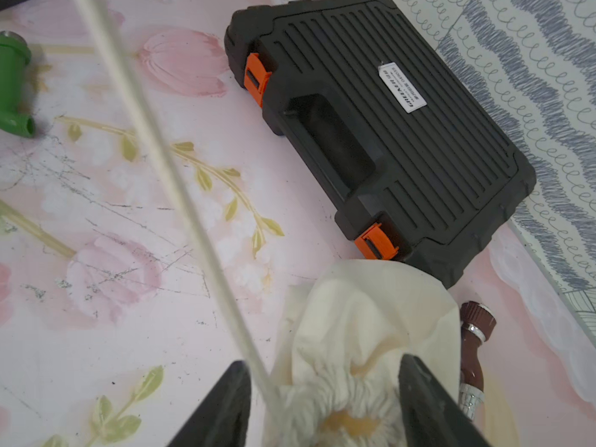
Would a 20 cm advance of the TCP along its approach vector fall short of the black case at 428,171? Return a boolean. True
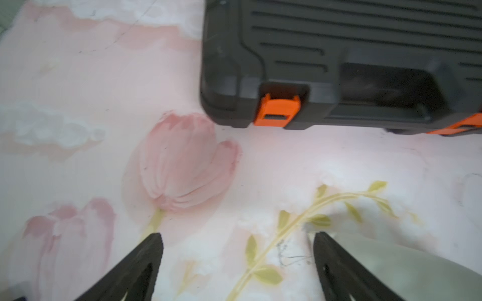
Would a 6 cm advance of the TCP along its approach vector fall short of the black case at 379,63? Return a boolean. True
